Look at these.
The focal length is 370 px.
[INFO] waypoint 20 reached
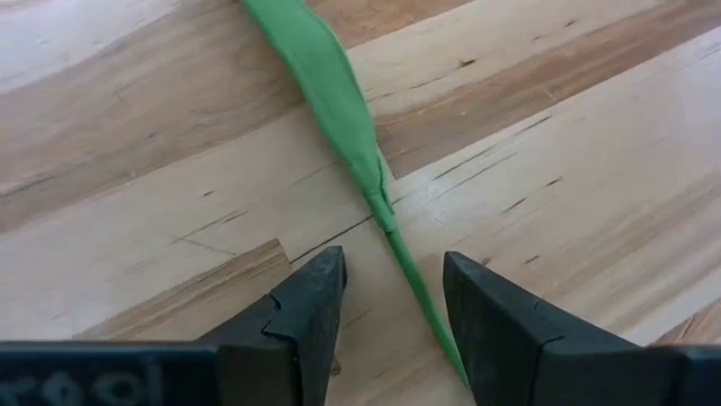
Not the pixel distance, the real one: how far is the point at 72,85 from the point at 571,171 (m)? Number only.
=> 0.134
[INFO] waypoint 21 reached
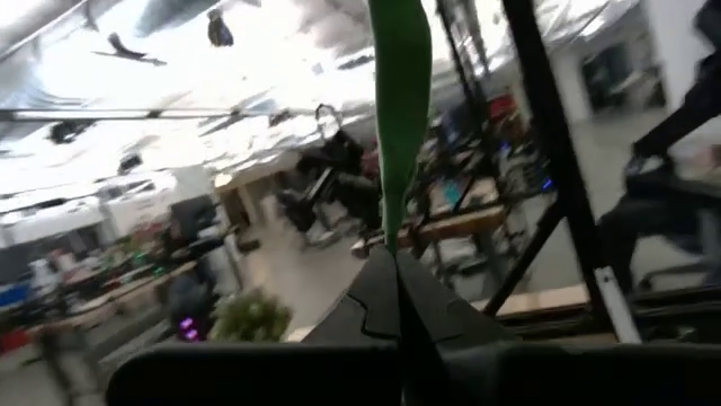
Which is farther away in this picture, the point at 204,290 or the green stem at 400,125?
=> point at 204,290
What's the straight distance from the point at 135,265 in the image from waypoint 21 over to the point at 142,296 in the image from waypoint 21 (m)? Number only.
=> 0.484
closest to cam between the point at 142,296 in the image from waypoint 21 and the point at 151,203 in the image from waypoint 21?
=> point at 142,296 in the image from waypoint 21
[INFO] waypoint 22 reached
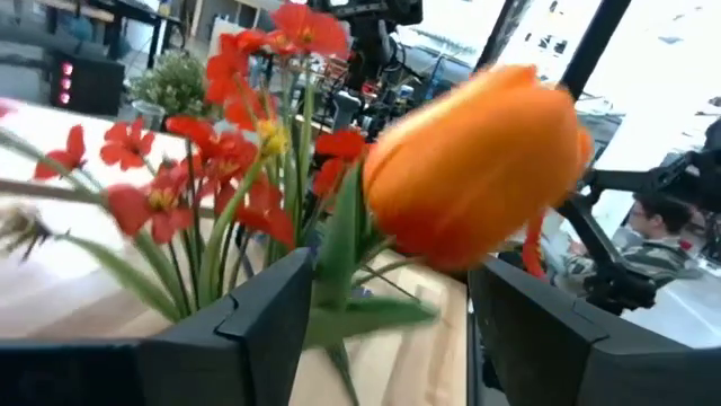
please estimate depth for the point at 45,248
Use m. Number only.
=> 0.418
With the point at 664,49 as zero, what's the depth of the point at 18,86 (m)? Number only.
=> -1.165
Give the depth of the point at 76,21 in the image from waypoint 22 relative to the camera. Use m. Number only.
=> 3.196
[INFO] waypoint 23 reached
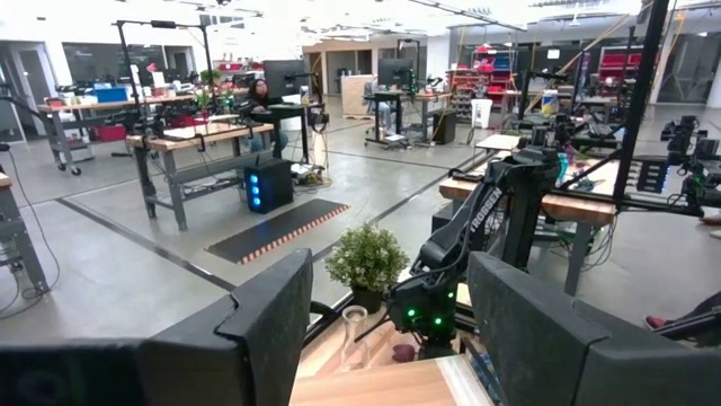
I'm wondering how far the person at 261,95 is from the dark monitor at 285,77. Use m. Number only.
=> 0.374
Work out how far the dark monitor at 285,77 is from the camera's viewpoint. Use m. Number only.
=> 4.447
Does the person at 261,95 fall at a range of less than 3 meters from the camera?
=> no
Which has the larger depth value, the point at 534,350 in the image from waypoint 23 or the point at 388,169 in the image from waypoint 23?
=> point at 388,169 in the image from waypoint 23
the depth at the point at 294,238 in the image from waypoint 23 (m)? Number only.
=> 3.279
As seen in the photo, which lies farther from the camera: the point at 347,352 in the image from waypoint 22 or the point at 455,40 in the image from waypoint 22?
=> point at 455,40 in the image from waypoint 22
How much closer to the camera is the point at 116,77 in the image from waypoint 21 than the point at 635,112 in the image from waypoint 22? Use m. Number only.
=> 1.103
